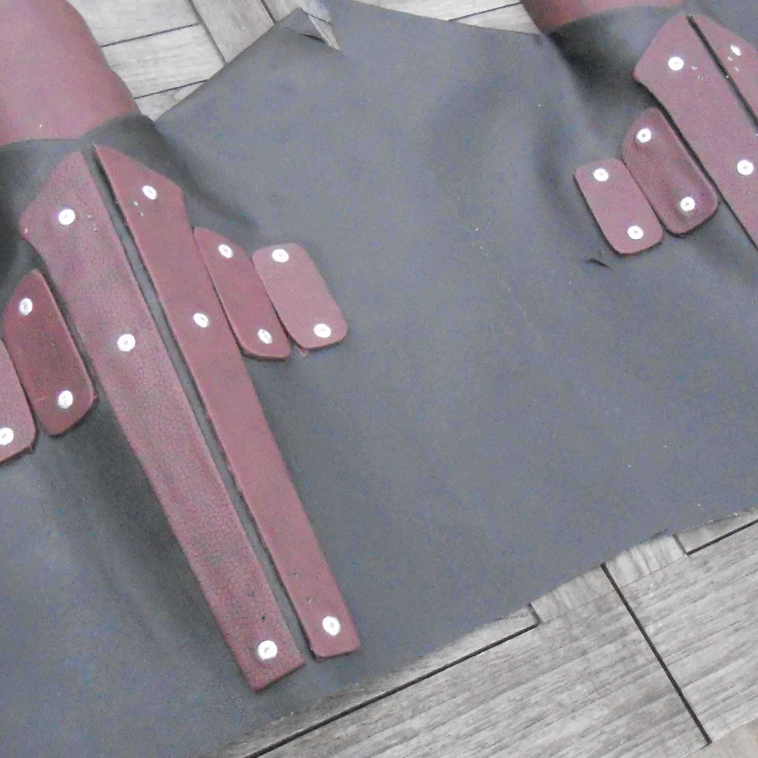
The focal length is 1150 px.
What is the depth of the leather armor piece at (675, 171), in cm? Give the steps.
Edge pixels: (632, 124), (700, 224)
Actual size ≈ 8.0 cm
Apparent size = √((700 − 632)² + (224 − 124)²) = 121 px
Distance = focal length × actual size / apparent size = 1150 × 8.0 / 121 = 76.0 cm
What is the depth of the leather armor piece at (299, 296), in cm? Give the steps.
Edge pixels: (274, 245), (325, 346)
Actual size ≈ 6.8 cm
Apparent size = √((325 − 274)² + (346 − 245)²) = 113 px
Distance = focal length × actual size / apparent size = 1150 × 6.8 / 113 = 69.2 cm
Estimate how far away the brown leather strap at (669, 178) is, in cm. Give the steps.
Edge pixels: (632, 124), (700, 224)
Actual size ≈ 8.0 cm
Apparent size = √((700 − 632)² + (224 − 124)²) = 121 px
Distance = focal length × actual size / apparent size = 1150 × 8.0 / 121 = 76.0 cm
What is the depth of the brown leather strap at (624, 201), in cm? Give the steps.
Edge pixels: (595, 160), (643, 250)
Actual size ≈ 6.7 cm
Apparent size = √((643 − 595)² + (250 − 160)²) = 102 px
Distance = focal length × actual size / apparent size = 1150 × 6.7 / 102 = 75.5 cm
